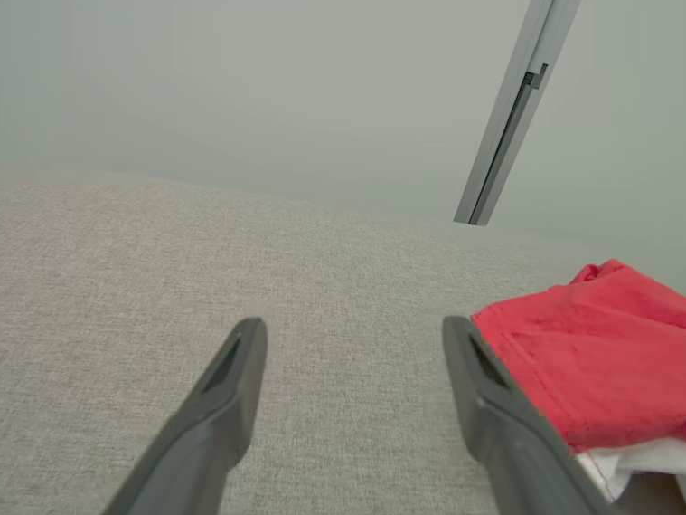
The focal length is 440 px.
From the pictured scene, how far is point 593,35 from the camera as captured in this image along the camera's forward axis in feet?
2.08

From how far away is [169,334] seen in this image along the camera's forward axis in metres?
0.23

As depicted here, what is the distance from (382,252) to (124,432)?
0.22 metres

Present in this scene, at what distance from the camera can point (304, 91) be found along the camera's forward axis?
2.146 ft

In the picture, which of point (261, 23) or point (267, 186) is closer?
point (261, 23)

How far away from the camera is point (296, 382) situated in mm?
212

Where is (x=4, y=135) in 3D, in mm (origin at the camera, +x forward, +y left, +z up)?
(662, 483, 174)

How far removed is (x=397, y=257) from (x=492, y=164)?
1.518 feet

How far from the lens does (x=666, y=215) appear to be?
2.524 feet

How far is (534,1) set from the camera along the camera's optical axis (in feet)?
2.00

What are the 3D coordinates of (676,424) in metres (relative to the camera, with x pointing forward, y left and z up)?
(0.152, -0.125, -0.062)

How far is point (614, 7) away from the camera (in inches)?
24.27

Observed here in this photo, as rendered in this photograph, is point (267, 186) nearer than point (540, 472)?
No

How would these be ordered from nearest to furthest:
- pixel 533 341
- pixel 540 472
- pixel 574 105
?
pixel 540 472 → pixel 533 341 → pixel 574 105

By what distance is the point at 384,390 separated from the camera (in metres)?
0.22

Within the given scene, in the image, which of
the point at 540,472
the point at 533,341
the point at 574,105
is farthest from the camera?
the point at 574,105

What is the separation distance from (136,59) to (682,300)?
670mm

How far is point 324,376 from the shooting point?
8.56 inches

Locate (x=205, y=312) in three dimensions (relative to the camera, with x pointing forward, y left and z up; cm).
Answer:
(24.7, 7.5, -3.1)

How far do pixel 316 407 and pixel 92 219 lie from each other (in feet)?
0.74

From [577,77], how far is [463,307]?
546 mm

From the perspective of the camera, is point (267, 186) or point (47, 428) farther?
point (267, 186)

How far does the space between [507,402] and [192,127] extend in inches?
26.71
